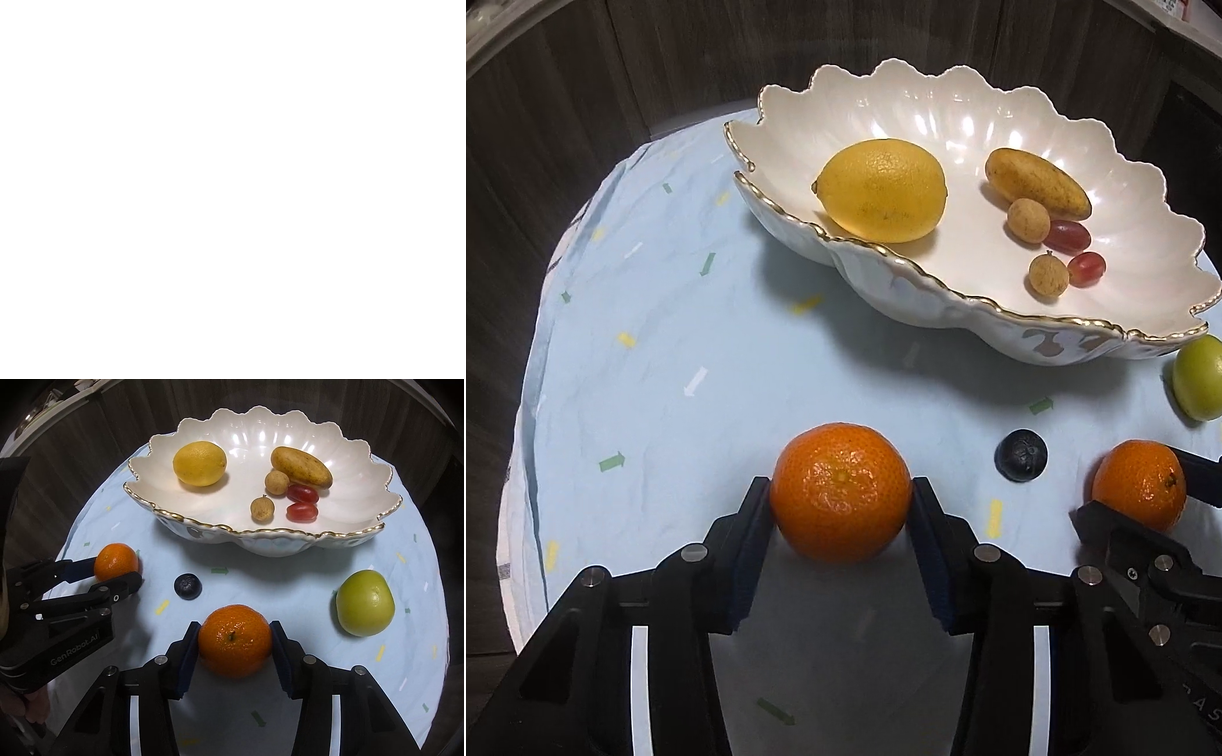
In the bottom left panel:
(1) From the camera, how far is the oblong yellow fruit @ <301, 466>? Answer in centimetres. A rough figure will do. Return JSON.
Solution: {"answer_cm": 15}
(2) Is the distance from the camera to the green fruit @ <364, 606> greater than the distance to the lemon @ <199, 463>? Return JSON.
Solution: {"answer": false}
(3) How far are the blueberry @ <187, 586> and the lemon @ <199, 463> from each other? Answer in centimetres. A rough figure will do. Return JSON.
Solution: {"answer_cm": 12}
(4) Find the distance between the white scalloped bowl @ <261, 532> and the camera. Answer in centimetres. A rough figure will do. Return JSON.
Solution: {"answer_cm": 8}
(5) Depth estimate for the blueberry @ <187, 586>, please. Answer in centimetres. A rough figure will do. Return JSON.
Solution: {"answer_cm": 13}
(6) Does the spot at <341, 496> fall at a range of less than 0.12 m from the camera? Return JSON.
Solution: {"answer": false}
